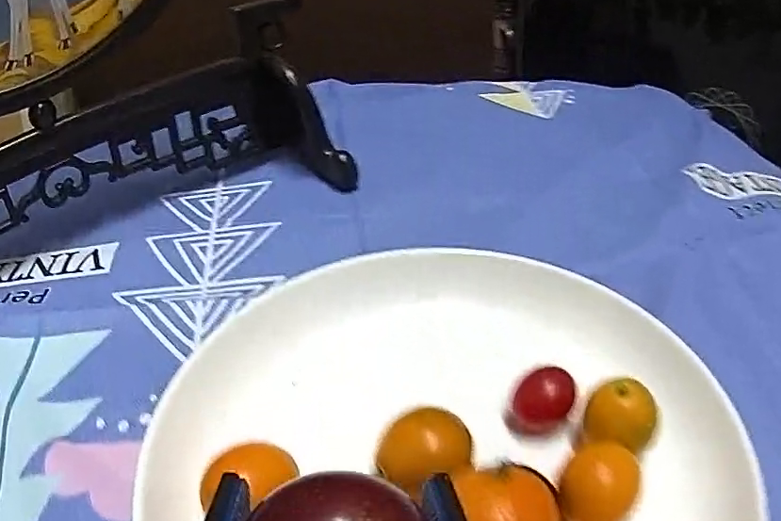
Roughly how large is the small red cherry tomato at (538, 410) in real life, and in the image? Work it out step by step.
True span ≈ 3.3 cm
Opposite edges: (529, 436), (555, 365)
Apparent span = sqrt((555 - 529)^2 + (436 - 365)^2) = 76 px
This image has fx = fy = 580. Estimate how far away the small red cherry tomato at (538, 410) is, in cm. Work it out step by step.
Depth = focal length * true span / apparent span = 580 * 3.3 / 76 = 25.2 cm
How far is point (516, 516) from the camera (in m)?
0.162
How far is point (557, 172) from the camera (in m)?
0.413
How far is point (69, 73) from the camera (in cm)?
31.2
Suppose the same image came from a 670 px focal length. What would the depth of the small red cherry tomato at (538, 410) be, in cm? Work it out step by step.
Depth = focal length * true span / apparent span = 670 * 3.3 / 76 = 29.1 cm
